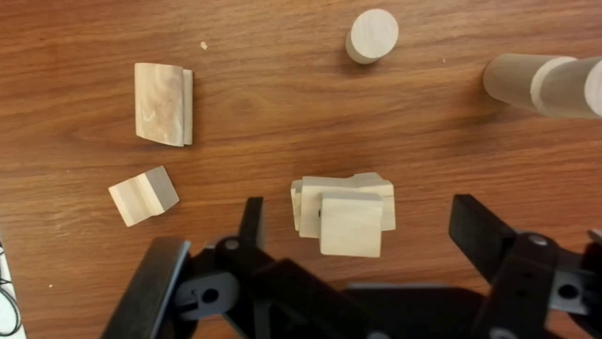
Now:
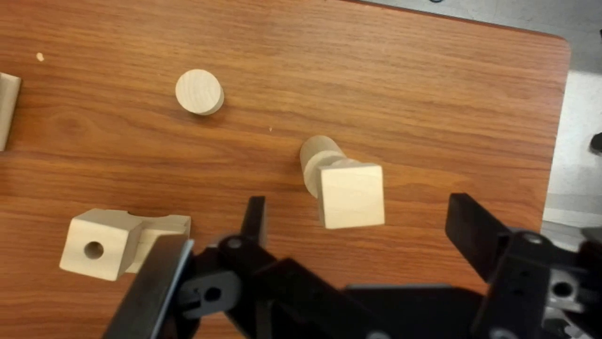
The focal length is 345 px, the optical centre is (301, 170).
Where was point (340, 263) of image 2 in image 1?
[546, 193]
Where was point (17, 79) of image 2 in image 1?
[189, 72]
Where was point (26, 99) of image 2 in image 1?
[200, 90]
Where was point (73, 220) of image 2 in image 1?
[304, 186]
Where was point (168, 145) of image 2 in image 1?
[339, 104]
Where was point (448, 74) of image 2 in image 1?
out of view
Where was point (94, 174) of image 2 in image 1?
[275, 149]
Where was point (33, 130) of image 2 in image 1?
[213, 118]
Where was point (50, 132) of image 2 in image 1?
[228, 116]
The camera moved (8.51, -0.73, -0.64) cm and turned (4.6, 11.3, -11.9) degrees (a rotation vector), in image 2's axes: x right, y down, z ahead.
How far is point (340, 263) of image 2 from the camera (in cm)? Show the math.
Match in image 1: (546, 193)
Lens distortion: small
Corrected for the turn = (546, 193) rotated by (-4.6, -11.3, 11.9) degrees = (447, 256)
Shift in x = 447 - 340 = 107 px
Pixels from centre = 447 - 301 = 146 px
Depth = (focal length · move right - pixels from centre · move ahead) / shift = (345 · 8.51 - 146 · (-0.64)) / 107 = (2935.95 - (-93.44)) / 107 = 3029.39 / 107 = 28.3 cm
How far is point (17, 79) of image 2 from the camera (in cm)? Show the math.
Match in image 1: (189, 72)
Lens distortion: small
Corrected for the turn = (189, 72) rotated by (-4.6, -11.3, 11.9) degrees = (134, 65)
Shift in x = 134 - 17 = 117 px
Pixels from centre = 134 - 301 = -167 px
Depth = (focal length · move right - pixels from centre · move ahead) / shift = (345 · 8.51 - (-167) · (-0.64)) / 117 = (2935.95 - 106.88) / 117 = 2829.07 / 117 = 24.2 cm
